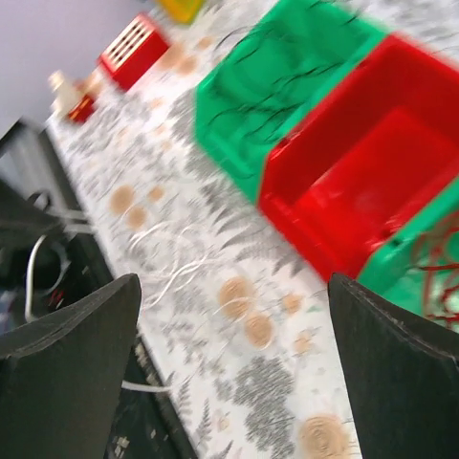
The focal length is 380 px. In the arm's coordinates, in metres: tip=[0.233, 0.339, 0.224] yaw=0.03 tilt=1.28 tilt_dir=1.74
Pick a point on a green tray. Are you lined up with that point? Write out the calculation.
Green tray: pixel (306, 45)
Spot straight below the gripper: (340, 334)
Offset right in the picture ~ 0.003 m
Offset up in the picture ~ 0.279 m
Picture right, in the arm's axes = (cos(yaw), sin(yaw)) = (cos(0.03), sin(0.03)) = (1.000, 0.030)
Picture up, in the arm's axes = (-sin(yaw), cos(yaw)) = (-0.030, 1.000)
Move = offset right * picture right + offset up * picture up = 0.003 * (1.000, 0.030) + 0.279 * (-0.030, 1.000) = (-0.005, 0.279) m
New position = tip + move = (0.233, 0.339) + (-0.005, 0.279) = (0.228, 0.618) m
Length of the move = sqrt((-0.005)**2 + 0.279**2) = 0.279 m
Lined up (within 0.02 m)? 0.279 >= 0.02, so no
